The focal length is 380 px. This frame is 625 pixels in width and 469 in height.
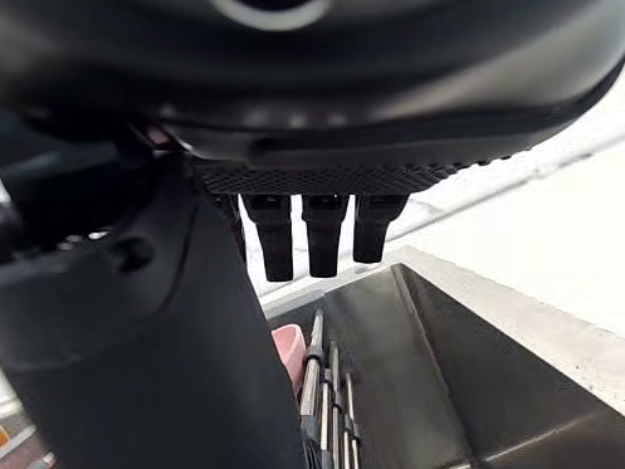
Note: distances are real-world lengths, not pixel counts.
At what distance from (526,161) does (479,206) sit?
0.115m

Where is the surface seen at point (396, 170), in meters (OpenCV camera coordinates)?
(0.018, -0.014, 0.082)

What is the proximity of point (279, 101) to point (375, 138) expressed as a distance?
0.060 feet

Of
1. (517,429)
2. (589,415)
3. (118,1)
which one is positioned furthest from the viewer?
(517,429)

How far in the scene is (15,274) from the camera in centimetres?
4.5

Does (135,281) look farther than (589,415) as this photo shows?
No

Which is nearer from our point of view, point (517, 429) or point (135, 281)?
point (135, 281)

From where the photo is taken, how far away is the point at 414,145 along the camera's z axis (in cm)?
6.4

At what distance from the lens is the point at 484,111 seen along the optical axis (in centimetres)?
5.9

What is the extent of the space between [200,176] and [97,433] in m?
0.041

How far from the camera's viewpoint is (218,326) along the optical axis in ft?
0.192

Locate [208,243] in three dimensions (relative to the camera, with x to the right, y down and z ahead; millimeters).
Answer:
(-16, 1, 59)

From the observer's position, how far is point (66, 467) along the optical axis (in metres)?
0.052

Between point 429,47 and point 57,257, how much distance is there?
53 mm

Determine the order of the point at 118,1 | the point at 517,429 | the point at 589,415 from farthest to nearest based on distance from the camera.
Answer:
1. the point at 517,429
2. the point at 589,415
3. the point at 118,1

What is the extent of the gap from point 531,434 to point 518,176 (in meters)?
0.454

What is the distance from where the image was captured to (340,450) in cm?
10.7

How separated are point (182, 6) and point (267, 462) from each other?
0.230 feet

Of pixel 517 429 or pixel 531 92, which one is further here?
pixel 517 429

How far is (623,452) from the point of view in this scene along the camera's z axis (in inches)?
2.85

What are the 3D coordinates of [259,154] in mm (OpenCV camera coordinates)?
(-9, -13, 63)

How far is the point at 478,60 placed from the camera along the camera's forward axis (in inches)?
1.96

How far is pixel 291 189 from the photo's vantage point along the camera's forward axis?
8.6 centimetres
